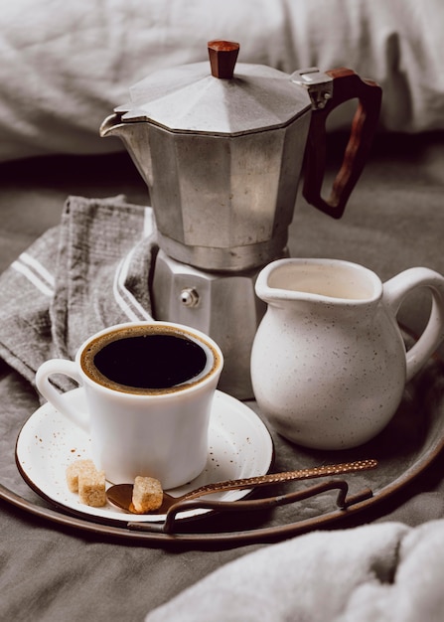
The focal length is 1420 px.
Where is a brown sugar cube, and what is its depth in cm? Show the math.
Pixel: (146, 494)
Opposite edges: (145, 513), (148, 477)
Size in pixels = sqrt((148 - 145)^2 + (513 - 477)^2) = 36 px
Physical size: about 1.7 cm
Depth = focal length * physical size / size in pixels = 1420 * 1.7 / 36 = 67.1 cm
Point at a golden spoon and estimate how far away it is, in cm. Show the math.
Pixel: (249, 482)
Opposite edges: (112, 502), (376, 464)
Size in pixels = sqrt((376 - 112)^2 + (502 - 464)^2) = 267 px
Physical size: about 12.9 cm
Depth = focal length * physical size / size in pixels = 1420 * 12.9 / 267 = 68.6 cm
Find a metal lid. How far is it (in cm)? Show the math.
Pixel: (217, 96)
Opposite edges: (115, 108), (306, 94)
Size in pixels = sqrt((306 - 115)^2 + (108 - 94)^2) = 192 px
Physical size: about 10.0 cm
Depth = focal length * physical size / size in pixels = 1420 * 10.0 / 192 = 74.0 cm
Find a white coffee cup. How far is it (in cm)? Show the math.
Pixel: (143, 399)
Opposite edges: (89, 338), (203, 467)
Size in pixels = sqrt((203 - 89)^2 + (467 - 338)^2) = 172 px
Physical size: about 8.4 cm
Depth = focal length * physical size / size in pixels = 1420 * 8.4 / 172 = 69.3 cm
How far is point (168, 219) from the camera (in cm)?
77.5
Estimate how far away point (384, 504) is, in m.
0.695
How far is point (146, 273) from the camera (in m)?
0.842
